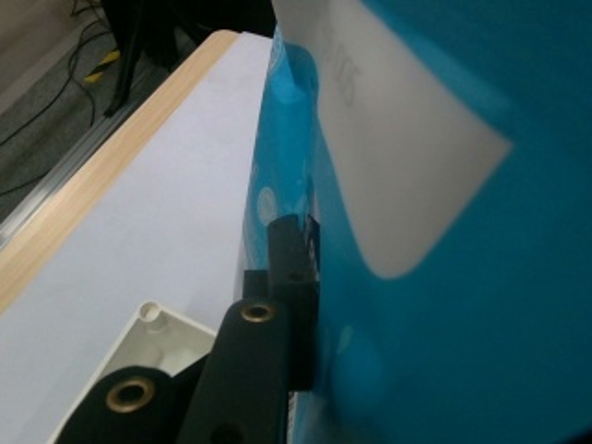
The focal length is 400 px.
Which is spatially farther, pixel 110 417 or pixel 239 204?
pixel 239 204

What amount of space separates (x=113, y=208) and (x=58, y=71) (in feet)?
4.914

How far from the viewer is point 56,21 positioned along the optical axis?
5.797 feet

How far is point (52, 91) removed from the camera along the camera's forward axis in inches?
59.97

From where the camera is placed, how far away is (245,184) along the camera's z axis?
0.501 metres

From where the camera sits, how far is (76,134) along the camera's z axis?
1.413m

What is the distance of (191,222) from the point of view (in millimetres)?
465

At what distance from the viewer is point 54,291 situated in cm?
40.6

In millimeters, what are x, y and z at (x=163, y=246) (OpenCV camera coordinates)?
(-151, 28, 445)

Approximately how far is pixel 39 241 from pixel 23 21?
185.3cm

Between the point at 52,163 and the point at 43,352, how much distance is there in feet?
3.862

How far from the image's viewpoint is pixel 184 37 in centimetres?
159.6

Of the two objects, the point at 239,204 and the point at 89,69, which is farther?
the point at 89,69

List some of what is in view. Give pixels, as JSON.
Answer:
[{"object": "pouch", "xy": [470, 230]}]

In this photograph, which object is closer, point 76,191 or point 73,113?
point 76,191

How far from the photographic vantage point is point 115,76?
159.4 cm

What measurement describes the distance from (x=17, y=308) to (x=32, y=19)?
1938 millimetres

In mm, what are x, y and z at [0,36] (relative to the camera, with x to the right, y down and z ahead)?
(-1308, -826, 1664)
